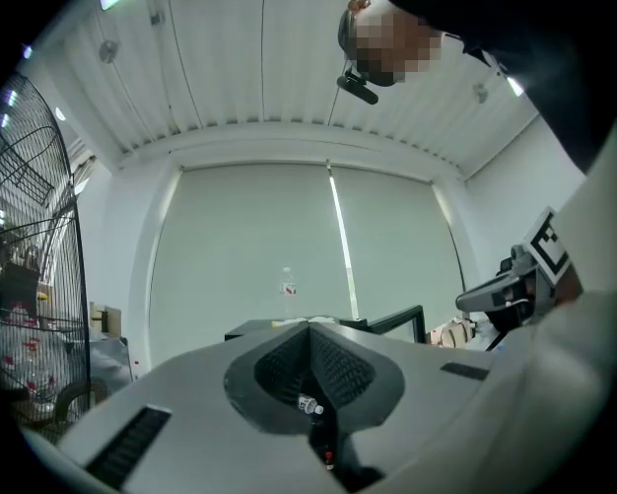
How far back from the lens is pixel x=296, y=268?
117.9 centimetres
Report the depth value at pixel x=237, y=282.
107.1 centimetres
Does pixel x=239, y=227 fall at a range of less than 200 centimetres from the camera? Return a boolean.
true
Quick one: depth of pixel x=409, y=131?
147.1 centimetres
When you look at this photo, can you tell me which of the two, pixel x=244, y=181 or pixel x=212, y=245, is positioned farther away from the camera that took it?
pixel x=244, y=181
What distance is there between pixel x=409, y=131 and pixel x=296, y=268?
227.2 centimetres
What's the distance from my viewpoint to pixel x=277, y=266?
116.2 centimetres
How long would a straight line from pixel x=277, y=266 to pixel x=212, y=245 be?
59.8 centimetres
